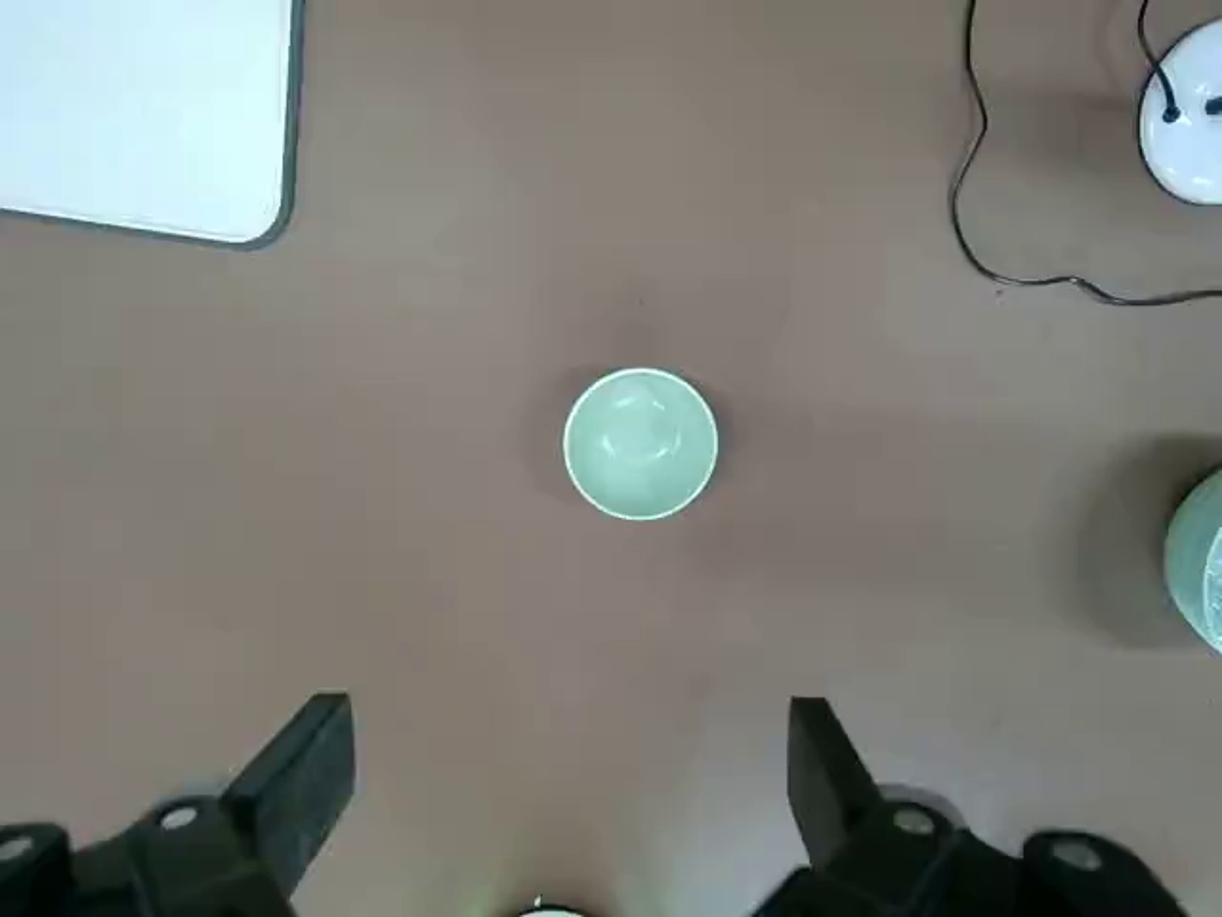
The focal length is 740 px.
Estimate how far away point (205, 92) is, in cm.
56.5
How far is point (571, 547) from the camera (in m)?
0.650
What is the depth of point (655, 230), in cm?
59.9
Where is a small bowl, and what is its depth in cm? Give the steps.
Pixel: (640, 444)
Opposite edges: (562, 444), (718, 444)
Apparent size = 718 - 562 = 156 px
Real size ≈ 12.6 cm
Distance = focal length * real size / apparent size = 740 * 12.6 / 156 = 59.8 cm
